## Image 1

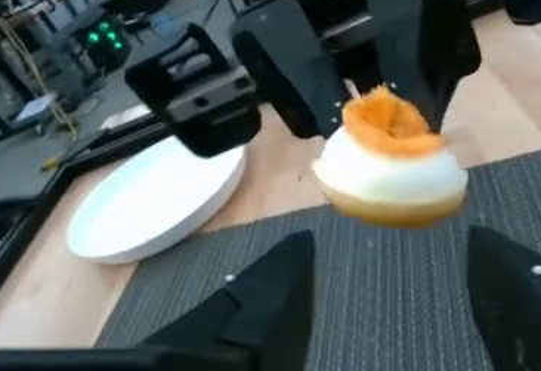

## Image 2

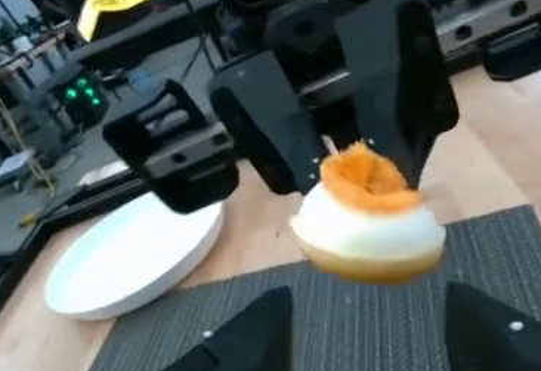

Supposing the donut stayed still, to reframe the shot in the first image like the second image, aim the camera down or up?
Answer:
up
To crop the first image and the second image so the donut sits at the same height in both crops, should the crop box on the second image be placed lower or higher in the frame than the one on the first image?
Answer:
lower
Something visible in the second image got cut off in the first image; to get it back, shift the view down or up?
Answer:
up
